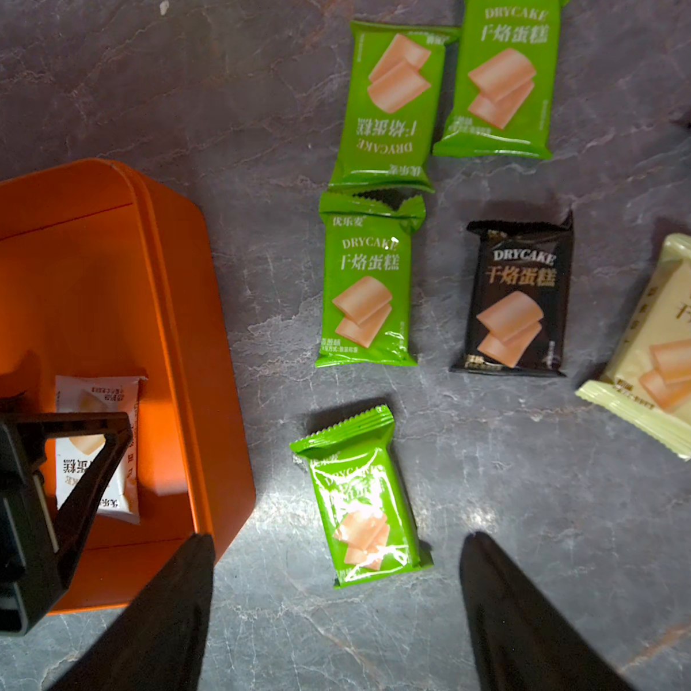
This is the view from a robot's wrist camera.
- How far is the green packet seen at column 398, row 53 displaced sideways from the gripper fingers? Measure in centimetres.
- Approximately 3.0 cm right.
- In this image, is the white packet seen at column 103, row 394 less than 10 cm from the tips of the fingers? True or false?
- False
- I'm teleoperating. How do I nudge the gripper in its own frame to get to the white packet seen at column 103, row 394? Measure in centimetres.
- Move the gripper 13.4 cm left, 4.0 cm down and 12.3 cm forward.
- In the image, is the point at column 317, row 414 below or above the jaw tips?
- The point at column 317, row 414 appears above the jaw tips in the image.
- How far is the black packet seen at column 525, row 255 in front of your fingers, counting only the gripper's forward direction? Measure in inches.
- Approximately 4.4 in.
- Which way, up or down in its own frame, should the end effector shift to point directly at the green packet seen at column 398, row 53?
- The gripper should go up.
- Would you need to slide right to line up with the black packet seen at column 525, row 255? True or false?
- True
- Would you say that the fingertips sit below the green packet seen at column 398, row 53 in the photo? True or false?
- True.
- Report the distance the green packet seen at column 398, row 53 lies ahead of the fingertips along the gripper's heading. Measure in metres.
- 0.159 m ahead.
